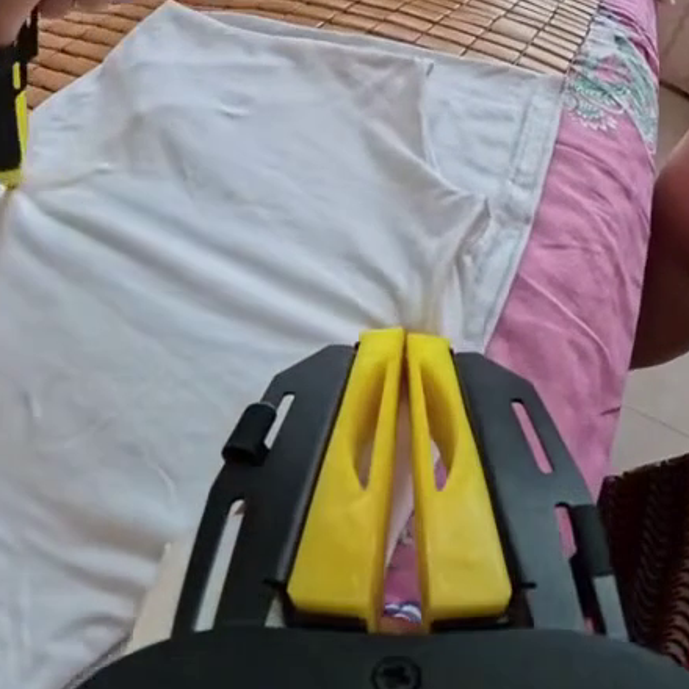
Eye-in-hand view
How far does the camera sit from the white short-sleeve shirt at (173, 270)? No need to be exact.
22 centimeters.
Is the camera closer to the surface at (205, 5) than to the surface at (223, 111)? (Y/N)
N.
how far away is the surface at (223, 0) from the camera in this shot
No need to be exact.
39 centimeters.
So how far away from us is the surface at (234, 179) in this picture? No need to be exact.
25 centimeters.
dist the surface at (205, 5) to the white short-sleeve shirt at (173, 270)? No need to be exact.
37 centimeters.
